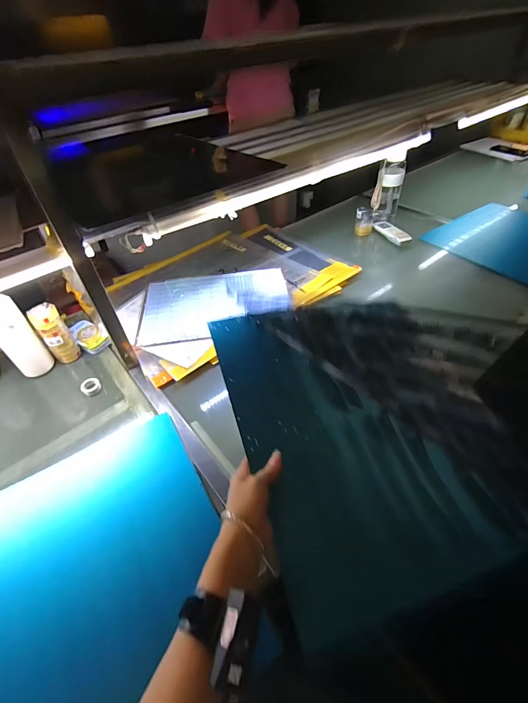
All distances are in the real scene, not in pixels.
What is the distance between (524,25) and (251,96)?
3.553 ft

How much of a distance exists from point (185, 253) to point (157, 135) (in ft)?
3.851

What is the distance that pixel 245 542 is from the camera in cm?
36.8

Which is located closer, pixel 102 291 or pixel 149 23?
pixel 102 291

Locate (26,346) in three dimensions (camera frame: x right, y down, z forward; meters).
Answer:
(-0.478, -0.009, 0.680)

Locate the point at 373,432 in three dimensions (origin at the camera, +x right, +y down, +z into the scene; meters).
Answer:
(0.162, 0.120, 0.500)

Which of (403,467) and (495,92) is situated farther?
(495,92)

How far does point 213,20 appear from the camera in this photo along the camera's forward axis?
4.706 ft

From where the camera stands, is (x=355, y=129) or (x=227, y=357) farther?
(x=355, y=129)

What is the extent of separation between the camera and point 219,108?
1.707 m

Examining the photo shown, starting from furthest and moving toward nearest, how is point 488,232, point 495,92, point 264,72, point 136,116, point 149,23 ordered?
1. point 149,23
2. point 136,116
3. point 264,72
4. point 488,232
5. point 495,92

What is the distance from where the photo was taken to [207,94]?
1666mm

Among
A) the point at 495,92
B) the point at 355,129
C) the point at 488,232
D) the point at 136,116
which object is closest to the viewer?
the point at 355,129

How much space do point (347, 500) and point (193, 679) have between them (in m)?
0.268

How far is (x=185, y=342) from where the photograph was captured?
0.761 metres

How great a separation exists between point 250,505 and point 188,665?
5.71 inches

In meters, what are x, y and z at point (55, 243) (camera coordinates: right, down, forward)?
(-0.342, -0.177, 0.553)

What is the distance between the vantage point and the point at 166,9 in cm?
192.7

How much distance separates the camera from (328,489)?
19.11 inches

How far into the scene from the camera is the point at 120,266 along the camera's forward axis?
5.545ft

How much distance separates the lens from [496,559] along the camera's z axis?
1.329 feet

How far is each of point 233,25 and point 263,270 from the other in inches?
49.57

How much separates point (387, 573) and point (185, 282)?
2.574 ft
